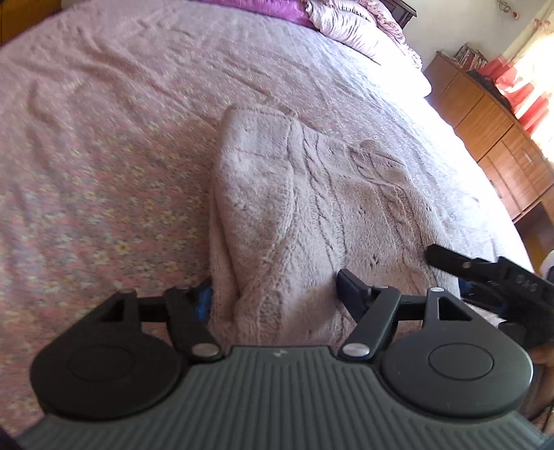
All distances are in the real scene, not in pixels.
Euclidean the point at [203, 62]–the point at [270, 169] - 304 millimeters
Euclidean the point at [150, 216]–the point at [226, 288] - 93 millimeters
Euclidean the point at [373, 65]–the point at [143, 220] - 1238 millimeters
distance from camera to the point at [226, 288] - 127 millimeters
